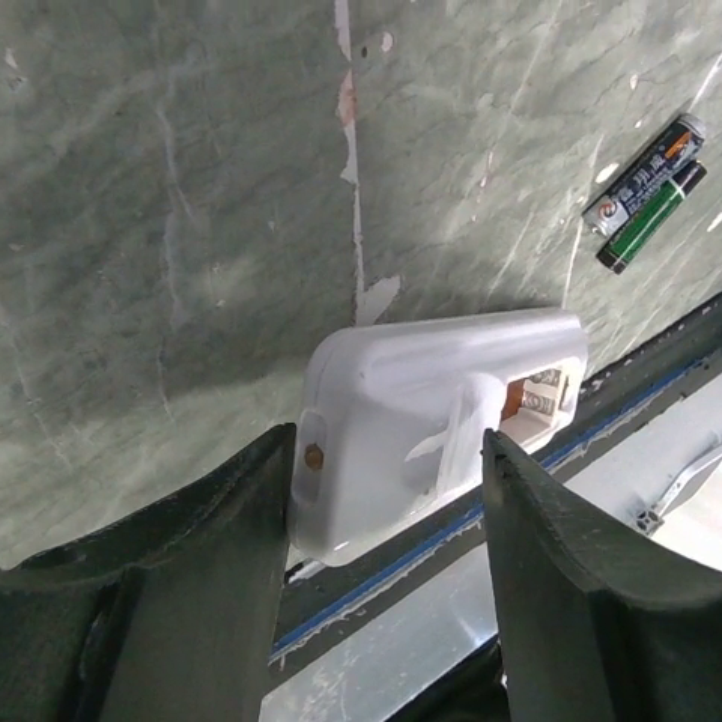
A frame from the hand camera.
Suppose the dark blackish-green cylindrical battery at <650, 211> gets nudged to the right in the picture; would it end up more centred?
no
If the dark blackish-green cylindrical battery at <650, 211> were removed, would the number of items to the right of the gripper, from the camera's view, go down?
yes
